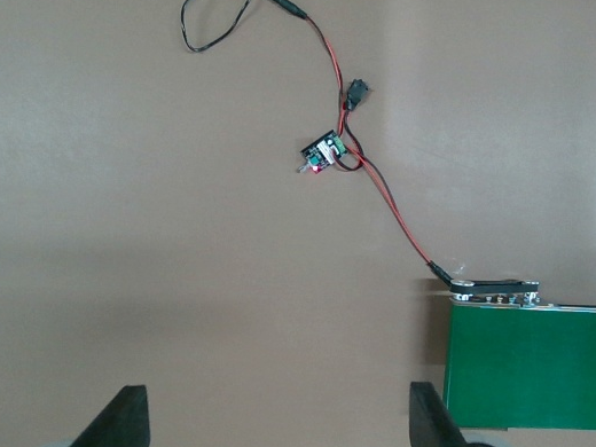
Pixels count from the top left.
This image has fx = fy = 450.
does the surface at (112, 431) sit further than 0.2 m away from the lens
(yes/no) Answer: No.
So how far away from us is the surface at (293, 285) in this picture? Give it in metres. Roughly is fine. Answer: 0.58 m.
Give the depth of the surface at (486, 285) relative to the camera. Give it in metres. Roughly is fine. Answer: 0.53 m.
